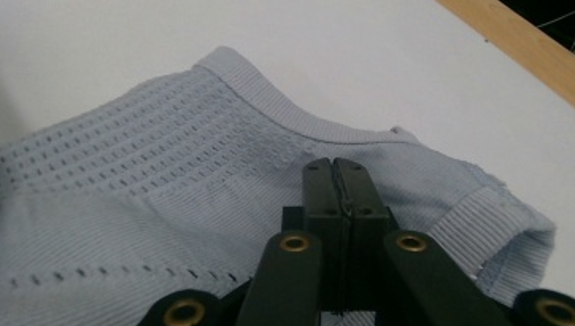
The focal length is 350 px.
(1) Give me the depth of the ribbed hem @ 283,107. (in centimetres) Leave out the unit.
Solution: 10.1
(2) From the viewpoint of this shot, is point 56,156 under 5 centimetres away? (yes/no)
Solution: no
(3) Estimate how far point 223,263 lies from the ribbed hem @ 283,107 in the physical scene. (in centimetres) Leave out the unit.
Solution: 4.6
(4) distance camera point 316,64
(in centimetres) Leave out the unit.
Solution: 17.4
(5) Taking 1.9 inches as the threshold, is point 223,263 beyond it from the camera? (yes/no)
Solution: yes
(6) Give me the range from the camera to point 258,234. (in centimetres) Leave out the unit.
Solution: 9.2
